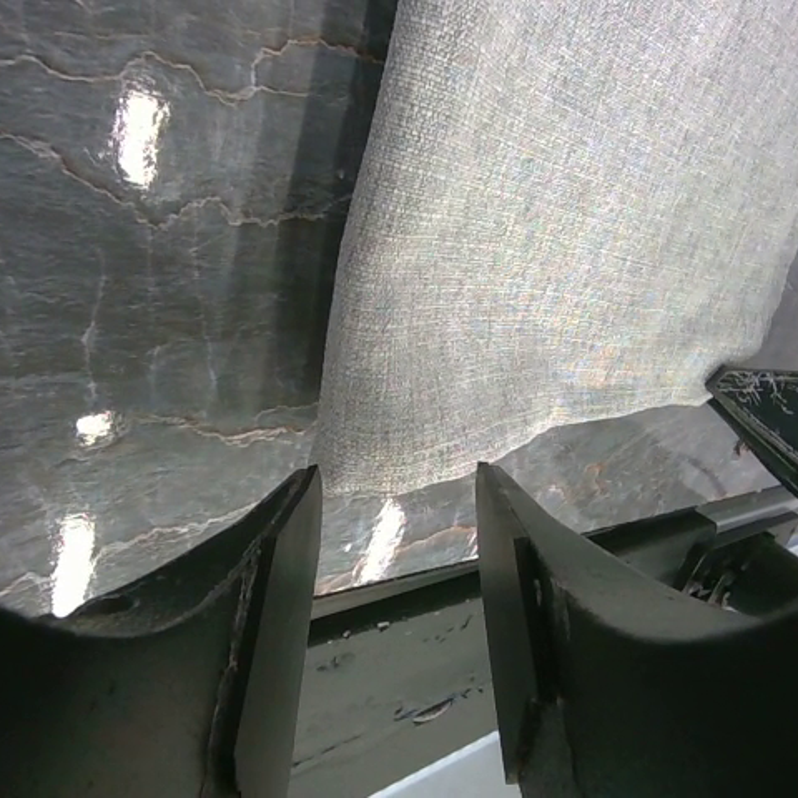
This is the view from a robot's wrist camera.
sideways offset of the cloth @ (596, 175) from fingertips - Right 6.1 centimetres
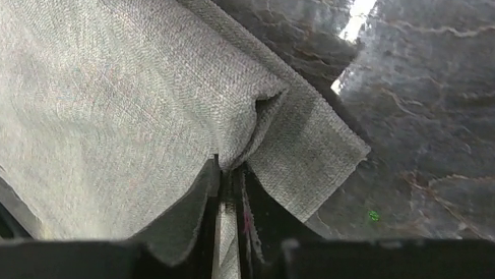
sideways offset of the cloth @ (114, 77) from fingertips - Left 5.4 centimetres
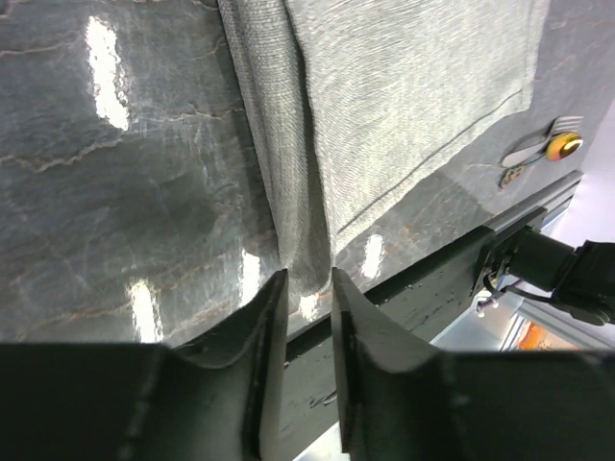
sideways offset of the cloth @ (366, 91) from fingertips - Right 2.5 centimetres
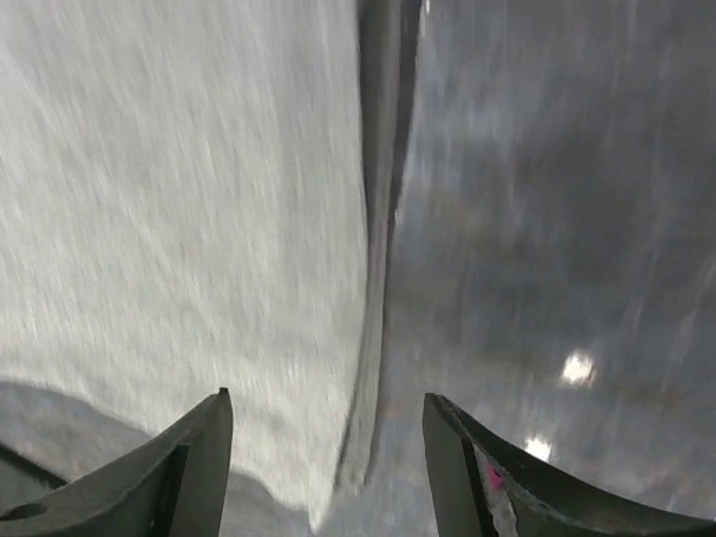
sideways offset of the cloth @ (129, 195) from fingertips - Left 7.0 centimetres
